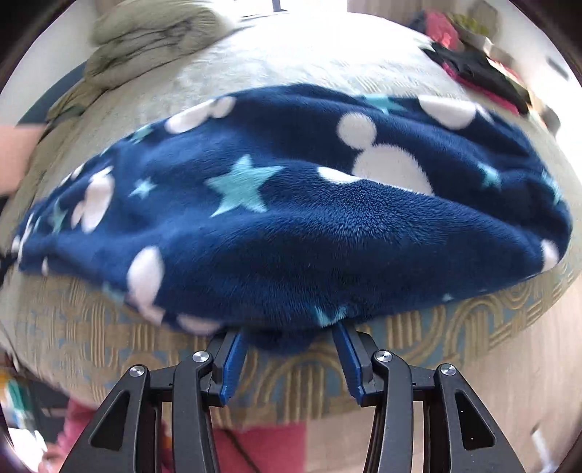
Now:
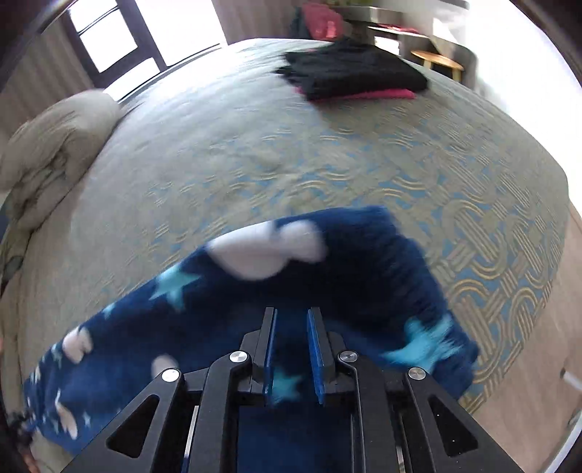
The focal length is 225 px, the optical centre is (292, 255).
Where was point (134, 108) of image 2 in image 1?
[264, 26]
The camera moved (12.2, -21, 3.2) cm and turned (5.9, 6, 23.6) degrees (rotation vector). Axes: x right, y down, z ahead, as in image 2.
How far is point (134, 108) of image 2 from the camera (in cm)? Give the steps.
Match in image 1: (264, 26)
Lens distortion: too large to triangulate
Estimated depth ≈ 73.3 cm
